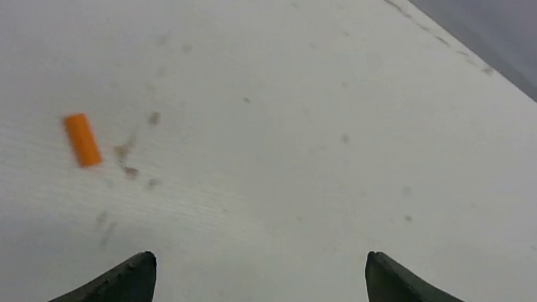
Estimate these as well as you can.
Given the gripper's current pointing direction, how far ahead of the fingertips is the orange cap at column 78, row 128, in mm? 106 millimeters
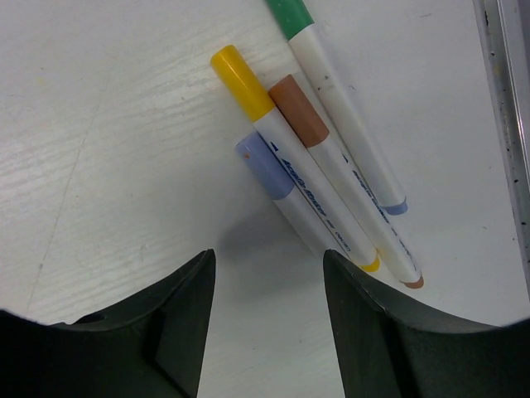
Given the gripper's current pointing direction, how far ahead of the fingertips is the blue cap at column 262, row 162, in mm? 23 millimeters
